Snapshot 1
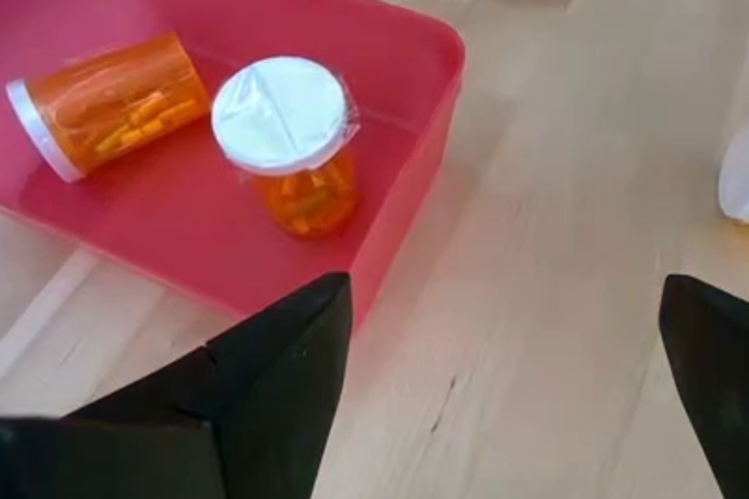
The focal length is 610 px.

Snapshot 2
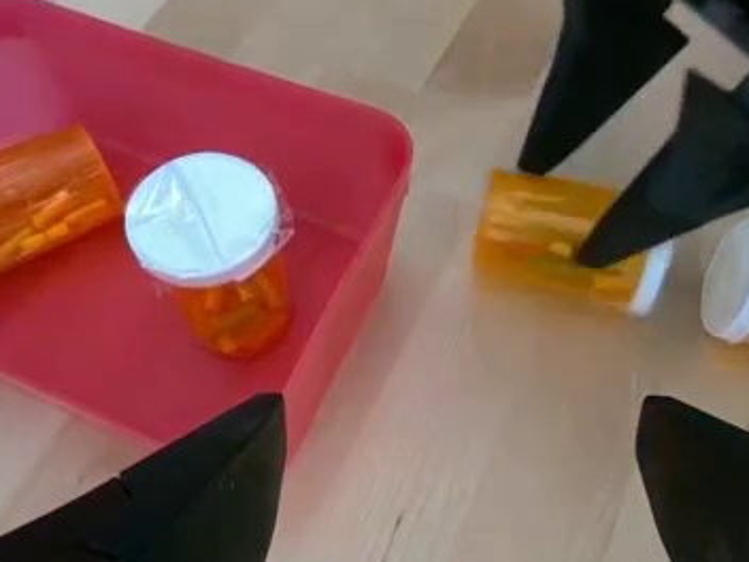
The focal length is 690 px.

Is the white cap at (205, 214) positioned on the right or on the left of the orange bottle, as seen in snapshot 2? right
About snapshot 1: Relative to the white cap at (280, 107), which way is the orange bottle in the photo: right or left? left
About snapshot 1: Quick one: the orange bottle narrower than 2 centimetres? no
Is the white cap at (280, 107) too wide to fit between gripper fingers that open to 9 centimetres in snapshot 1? no
